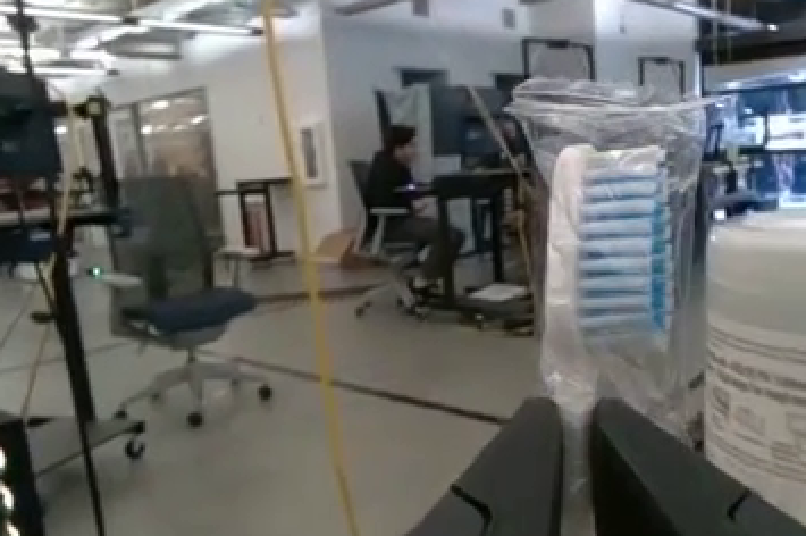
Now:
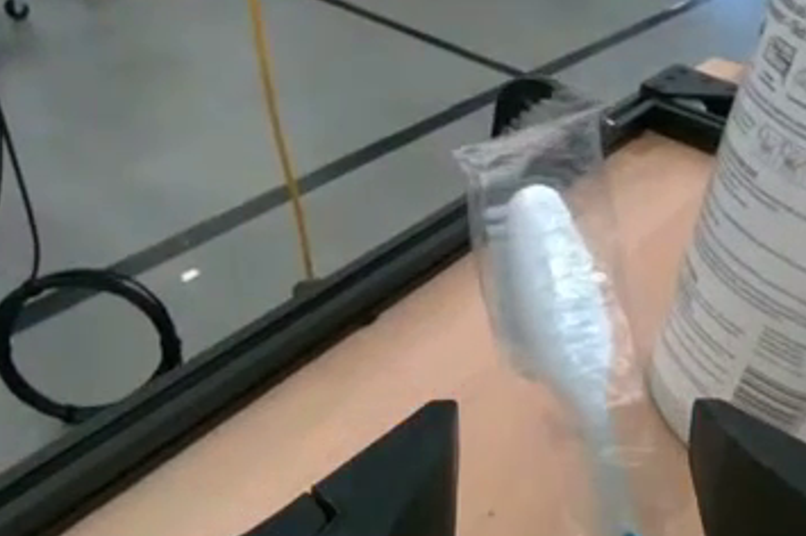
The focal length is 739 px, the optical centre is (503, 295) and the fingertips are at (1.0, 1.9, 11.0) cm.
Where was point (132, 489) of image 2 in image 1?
out of view
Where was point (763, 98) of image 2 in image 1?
[719, 438]
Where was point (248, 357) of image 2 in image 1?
out of view
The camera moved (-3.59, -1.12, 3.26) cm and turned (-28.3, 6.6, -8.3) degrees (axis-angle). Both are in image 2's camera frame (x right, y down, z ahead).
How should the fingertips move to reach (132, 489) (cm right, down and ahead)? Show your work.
Match in image 1: out of view, so can't triangulate
Depth by eye ≈ 25.2 cm
Right of the camera ≈ -12.8 cm
Down from the camera ≈ 6.7 cm
Offset = (right, down, depth) - fingertips = (-12.8, 6.7, 25.2) - (1.0, 1.9, 11.0) = (-13.8, 4.8, 14.2) cm
Between the fingers? no
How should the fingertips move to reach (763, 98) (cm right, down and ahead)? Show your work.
Match in image 1: (719, 438)
Lens distortion: small
With the camera's turn undone = (719, 438) rotated by (28.3, -6.6, 8.3) degrees = (635, 90)
Parallax in x = 635 - 763 = -128 px
Pixels from centre = 635 - 503 = 132 px
Depth = (focal length * move right - pixels from centre * move ahead) / parallax = (739 * (-3.59) - 132 * 3.26) / (-128) = (-2653.01 - 430.32) / (-128) = -3083.33 / (-128) = 24.1 cm
Right of the camera = (x - centre x) * depth / focal length = (763 - 503) * 24.1 / 739 = 8.5 cm
Down from the camera = (y - centre y) * depth / focal length = (98 - 295) * 24.1 / 739 = -6.4 cm
Offset = (right, down, depth) - fingertips = (8.5, -6.4, 24.1) - (1.0, 1.9, 11.0) = (7.5, -8.3, 13.1) cm
Between the fingers? no
